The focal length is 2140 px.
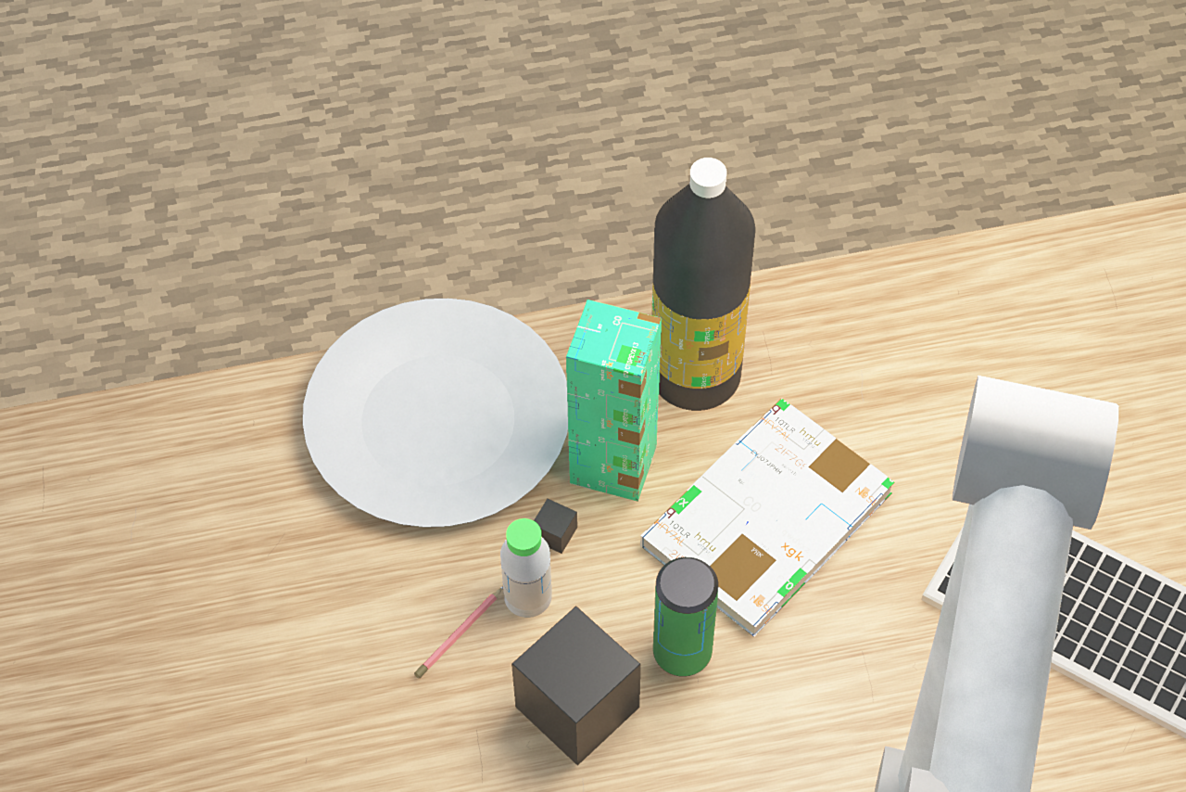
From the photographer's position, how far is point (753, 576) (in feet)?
6.297

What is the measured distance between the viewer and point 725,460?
1.983 m

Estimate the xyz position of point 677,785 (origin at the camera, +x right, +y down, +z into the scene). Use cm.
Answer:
(7.3, 33.4, 183.7)

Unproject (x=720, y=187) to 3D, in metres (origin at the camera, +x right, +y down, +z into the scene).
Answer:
(0.107, -0.174, 1.795)

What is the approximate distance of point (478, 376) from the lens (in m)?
2.053

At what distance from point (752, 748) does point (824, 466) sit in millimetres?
281

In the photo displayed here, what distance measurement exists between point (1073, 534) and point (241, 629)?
75.7cm

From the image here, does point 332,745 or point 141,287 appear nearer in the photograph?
point 332,745

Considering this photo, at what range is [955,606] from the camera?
1487 millimetres

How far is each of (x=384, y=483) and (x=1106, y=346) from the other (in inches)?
27.86

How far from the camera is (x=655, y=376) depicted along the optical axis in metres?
1.887

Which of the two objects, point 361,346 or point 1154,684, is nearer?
point 1154,684

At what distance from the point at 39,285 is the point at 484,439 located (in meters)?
1.143

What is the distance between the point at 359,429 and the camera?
202.2cm

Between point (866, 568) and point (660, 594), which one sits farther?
point (866, 568)

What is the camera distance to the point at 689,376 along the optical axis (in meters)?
1.987

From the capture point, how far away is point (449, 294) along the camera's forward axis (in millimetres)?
2920
